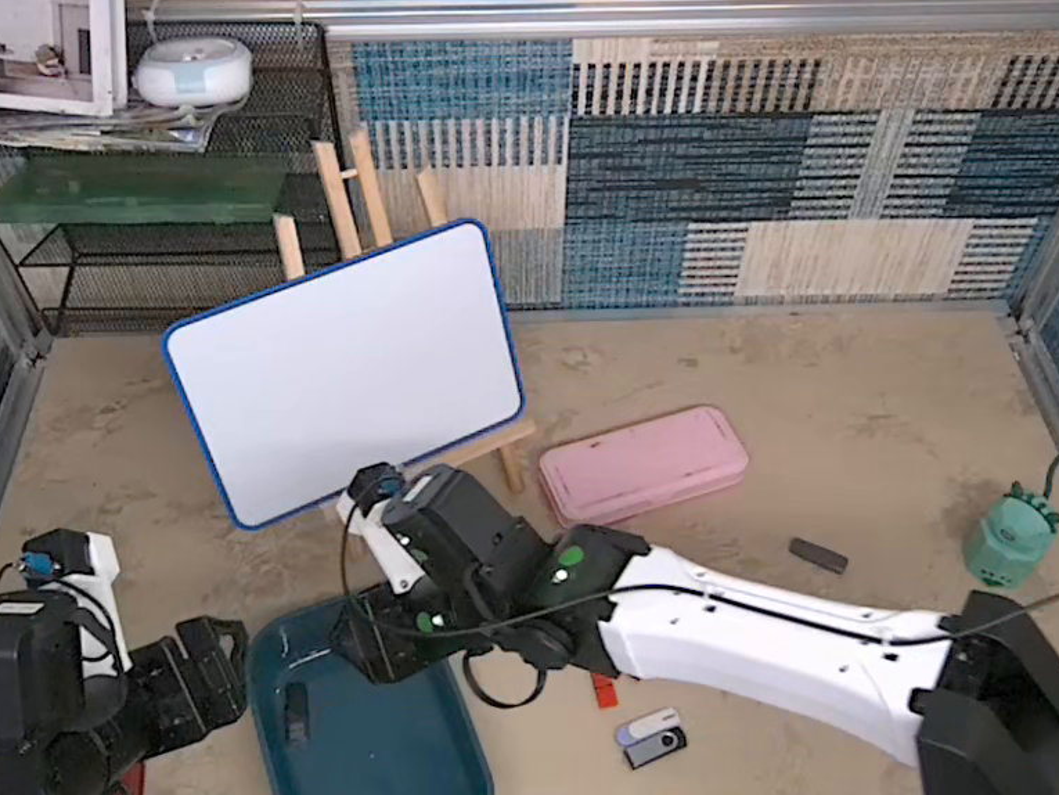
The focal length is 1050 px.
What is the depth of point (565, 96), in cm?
105.9
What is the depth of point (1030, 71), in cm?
104.0
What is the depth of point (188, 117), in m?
0.804
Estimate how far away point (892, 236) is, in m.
1.199
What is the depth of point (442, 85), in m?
1.043
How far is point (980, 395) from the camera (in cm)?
115.4
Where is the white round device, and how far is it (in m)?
(184, 69), 0.888 m
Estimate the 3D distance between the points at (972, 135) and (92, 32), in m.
0.861
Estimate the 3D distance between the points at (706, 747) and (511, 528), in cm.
36.6
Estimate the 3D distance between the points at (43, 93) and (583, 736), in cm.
69.8
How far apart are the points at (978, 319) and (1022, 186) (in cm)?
16.6
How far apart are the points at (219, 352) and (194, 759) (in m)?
0.352
